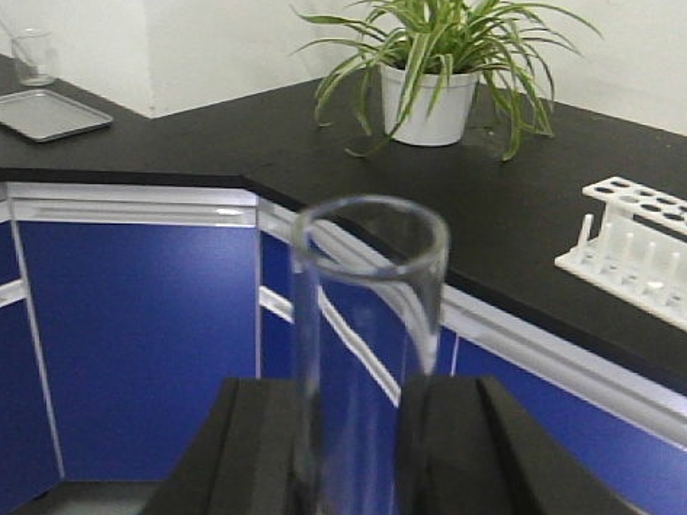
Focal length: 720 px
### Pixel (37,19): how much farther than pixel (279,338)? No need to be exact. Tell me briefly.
About 0.2m further away.

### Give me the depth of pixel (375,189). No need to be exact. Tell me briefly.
1.1m from the camera.

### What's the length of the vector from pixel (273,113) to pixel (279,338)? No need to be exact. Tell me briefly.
Approximately 0.4m.

